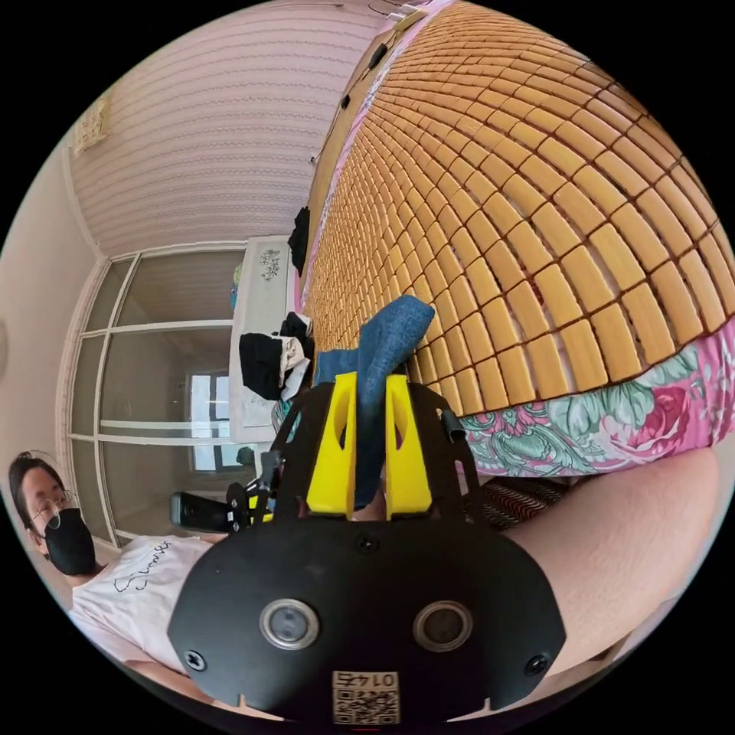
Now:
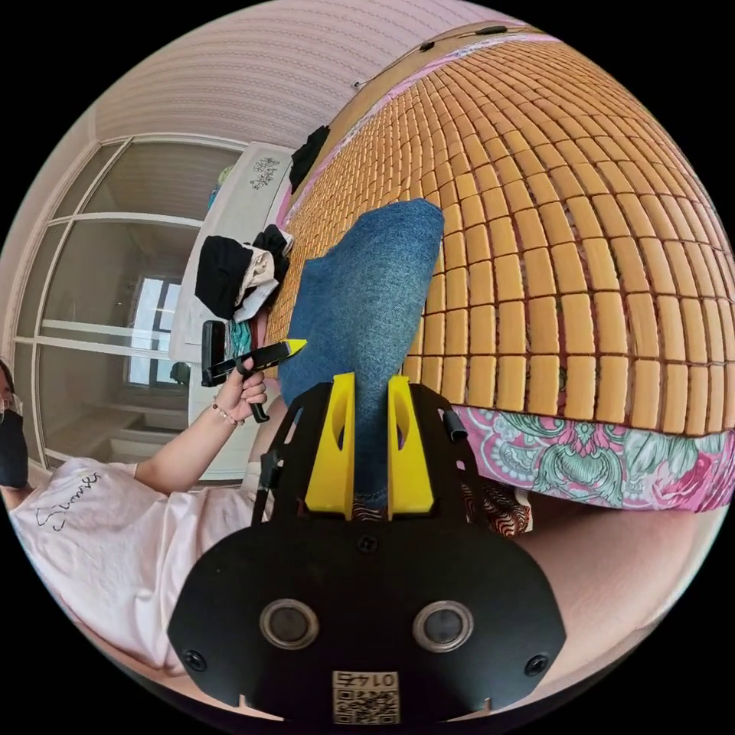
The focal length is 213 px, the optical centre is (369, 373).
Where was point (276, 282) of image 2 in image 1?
[307, 360]
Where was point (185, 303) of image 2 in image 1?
[236, 393]
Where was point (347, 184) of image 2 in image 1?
[334, 267]
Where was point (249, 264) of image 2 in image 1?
[281, 351]
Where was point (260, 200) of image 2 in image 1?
[275, 290]
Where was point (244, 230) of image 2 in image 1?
[270, 321]
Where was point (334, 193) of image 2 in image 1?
[328, 276]
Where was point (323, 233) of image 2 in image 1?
[330, 313]
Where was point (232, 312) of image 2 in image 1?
[278, 393]
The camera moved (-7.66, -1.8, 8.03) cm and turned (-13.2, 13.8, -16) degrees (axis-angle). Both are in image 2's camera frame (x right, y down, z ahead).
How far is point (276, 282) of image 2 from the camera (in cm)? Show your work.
Same point in image 1: (307, 360)
Lens distortion: too large to triangulate
Depth by eye: about 72.3 cm
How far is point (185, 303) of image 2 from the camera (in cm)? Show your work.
Same point in image 1: (236, 393)
Lens distortion: too large to triangulate
Depth by eye: about 102.8 cm
